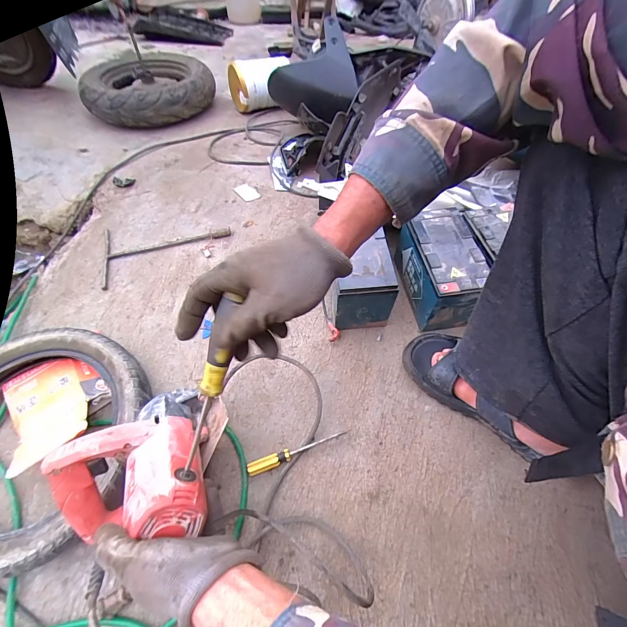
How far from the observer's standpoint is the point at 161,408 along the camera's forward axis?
1.416ft

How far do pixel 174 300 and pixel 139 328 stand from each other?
85mm

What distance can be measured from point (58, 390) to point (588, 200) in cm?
71.6

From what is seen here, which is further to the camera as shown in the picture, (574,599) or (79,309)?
(79,309)

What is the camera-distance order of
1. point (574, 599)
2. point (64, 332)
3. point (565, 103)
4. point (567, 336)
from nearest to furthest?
1. point (565, 103)
2. point (567, 336)
3. point (574, 599)
4. point (64, 332)

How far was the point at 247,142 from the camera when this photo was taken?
92.4cm

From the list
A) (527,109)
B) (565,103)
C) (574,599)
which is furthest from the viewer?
(574,599)

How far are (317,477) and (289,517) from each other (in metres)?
0.065

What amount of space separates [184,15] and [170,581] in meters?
2.166

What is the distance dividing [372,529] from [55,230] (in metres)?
0.995

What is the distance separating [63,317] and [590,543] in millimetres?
938

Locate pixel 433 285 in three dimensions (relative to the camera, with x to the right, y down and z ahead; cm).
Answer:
(19.5, -4.5, 52.9)

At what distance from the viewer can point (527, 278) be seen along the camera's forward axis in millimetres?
332

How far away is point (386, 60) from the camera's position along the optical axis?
0.791 meters

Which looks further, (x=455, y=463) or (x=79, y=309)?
(x=79, y=309)

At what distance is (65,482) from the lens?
1.185 feet

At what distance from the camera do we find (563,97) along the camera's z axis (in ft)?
0.678

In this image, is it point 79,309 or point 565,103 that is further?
point 79,309

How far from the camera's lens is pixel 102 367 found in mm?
524

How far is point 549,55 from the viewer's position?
207 millimetres

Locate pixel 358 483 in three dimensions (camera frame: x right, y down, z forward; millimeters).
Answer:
(67, 252, 482)

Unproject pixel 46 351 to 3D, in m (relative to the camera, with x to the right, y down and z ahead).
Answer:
(-0.445, 0.063, 0.541)

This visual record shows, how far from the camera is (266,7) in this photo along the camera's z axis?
170.4 cm
